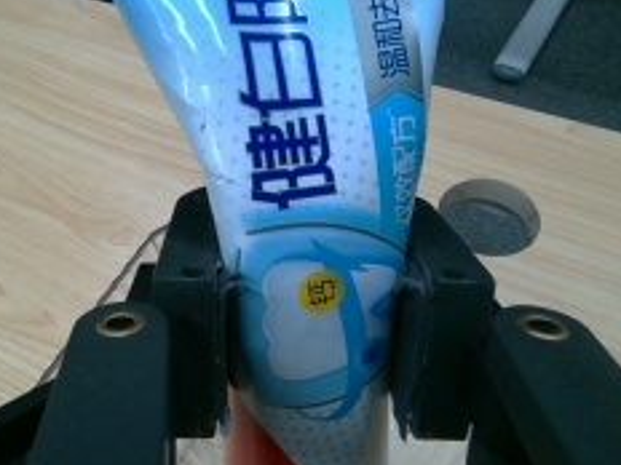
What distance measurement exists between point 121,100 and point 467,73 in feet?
3.458

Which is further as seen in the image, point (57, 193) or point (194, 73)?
point (57, 193)

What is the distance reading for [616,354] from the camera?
264mm

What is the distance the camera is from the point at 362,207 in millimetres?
82

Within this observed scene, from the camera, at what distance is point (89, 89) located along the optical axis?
38.1cm

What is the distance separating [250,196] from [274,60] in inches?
0.73

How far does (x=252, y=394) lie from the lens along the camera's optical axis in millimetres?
88

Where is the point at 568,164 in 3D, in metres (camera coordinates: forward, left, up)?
(0.327, -0.138, 0.037)

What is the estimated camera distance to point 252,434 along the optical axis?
0.296 ft

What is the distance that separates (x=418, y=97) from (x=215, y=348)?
4.5 cm

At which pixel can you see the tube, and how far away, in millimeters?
[293, 94], 78 millimeters

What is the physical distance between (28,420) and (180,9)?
55 mm

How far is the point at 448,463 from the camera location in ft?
0.783

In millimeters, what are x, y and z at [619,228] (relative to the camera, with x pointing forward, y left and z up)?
(302, -151, 2)

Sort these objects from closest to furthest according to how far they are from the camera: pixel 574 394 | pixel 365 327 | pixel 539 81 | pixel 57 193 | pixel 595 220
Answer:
pixel 574 394, pixel 365 327, pixel 595 220, pixel 57 193, pixel 539 81

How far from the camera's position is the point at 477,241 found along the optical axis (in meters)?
0.304

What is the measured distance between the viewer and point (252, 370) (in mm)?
86

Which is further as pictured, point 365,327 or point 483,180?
point 483,180
